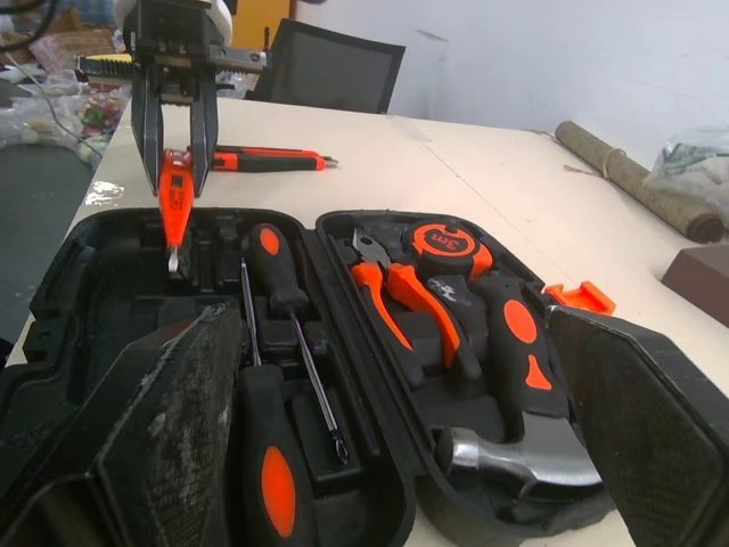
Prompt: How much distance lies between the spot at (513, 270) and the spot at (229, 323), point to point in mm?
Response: 262 mm

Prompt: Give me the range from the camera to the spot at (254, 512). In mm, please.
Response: 154 mm

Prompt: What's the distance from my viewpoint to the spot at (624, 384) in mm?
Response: 71 mm

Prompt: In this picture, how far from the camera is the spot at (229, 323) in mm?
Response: 92 mm

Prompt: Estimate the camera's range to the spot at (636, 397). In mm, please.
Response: 68 mm

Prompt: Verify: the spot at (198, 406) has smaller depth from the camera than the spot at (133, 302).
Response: yes

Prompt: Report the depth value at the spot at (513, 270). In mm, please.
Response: 317 mm

